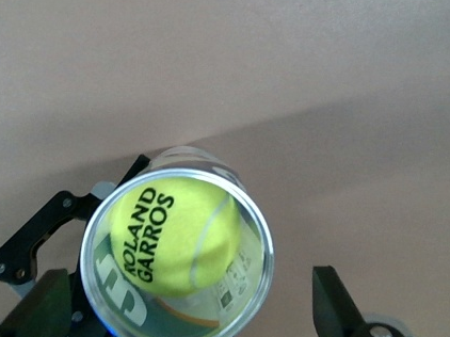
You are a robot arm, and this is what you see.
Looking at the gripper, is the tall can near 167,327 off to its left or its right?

left

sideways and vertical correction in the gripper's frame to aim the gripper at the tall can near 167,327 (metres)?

It's 0.012 metres to the left and 0.032 metres down.

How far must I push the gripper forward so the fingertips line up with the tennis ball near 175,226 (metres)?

The tennis ball near 175,226: 0.016 metres.

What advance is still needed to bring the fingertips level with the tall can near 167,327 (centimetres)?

1.4 centimetres in the pointing direction.

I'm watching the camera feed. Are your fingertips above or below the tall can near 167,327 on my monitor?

In the photo, the fingertips are above the tall can near 167,327.

